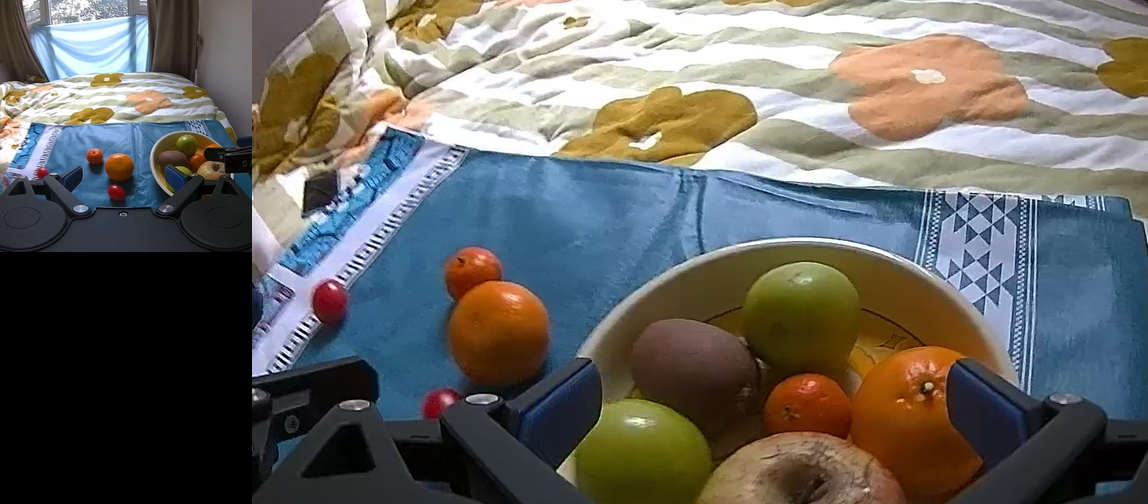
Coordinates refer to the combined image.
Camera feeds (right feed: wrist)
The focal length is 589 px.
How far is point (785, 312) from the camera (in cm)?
25.0
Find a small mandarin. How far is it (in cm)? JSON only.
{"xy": [810, 406], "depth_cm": 22.7}
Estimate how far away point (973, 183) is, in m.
0.651
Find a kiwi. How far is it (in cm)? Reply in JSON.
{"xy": [695, 370], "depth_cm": 24.4}
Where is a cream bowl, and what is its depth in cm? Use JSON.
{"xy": [928, 287], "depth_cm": 27.1}
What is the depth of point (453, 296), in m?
0.330
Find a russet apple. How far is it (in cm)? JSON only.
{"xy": [802, 487], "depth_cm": 17.8}
